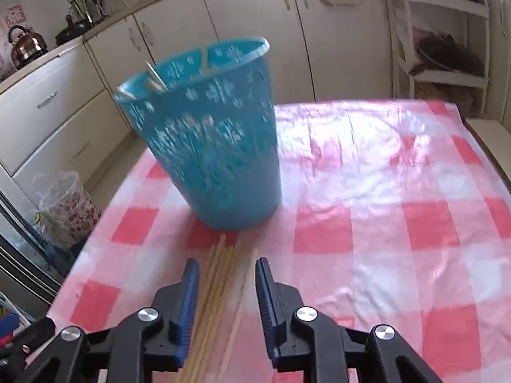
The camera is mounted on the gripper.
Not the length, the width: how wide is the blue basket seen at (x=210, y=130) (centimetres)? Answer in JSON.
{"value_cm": 10.4}
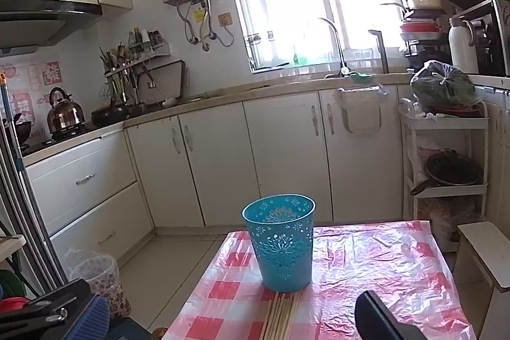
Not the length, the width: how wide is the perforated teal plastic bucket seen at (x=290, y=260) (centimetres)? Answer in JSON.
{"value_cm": 11.1}
